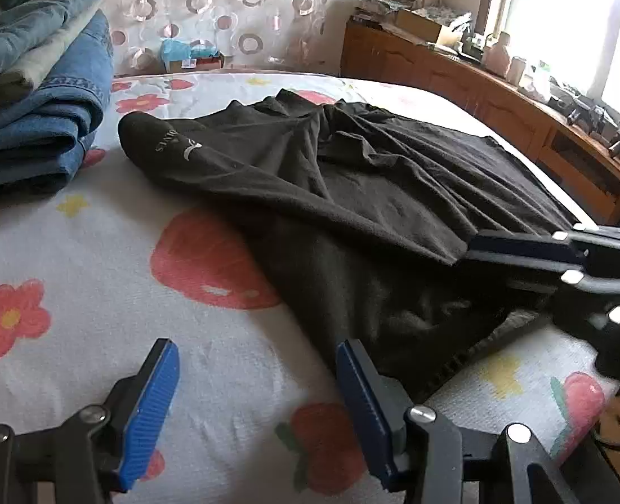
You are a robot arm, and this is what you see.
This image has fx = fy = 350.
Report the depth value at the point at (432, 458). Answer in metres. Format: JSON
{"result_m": 0.058}

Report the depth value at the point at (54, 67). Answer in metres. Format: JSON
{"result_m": 0.149}

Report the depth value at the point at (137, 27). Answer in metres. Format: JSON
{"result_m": 1.406}

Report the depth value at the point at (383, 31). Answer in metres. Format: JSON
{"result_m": 1.680}

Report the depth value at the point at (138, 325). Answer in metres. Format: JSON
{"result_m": 0.119}

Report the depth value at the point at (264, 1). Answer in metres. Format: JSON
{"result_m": 1.589}

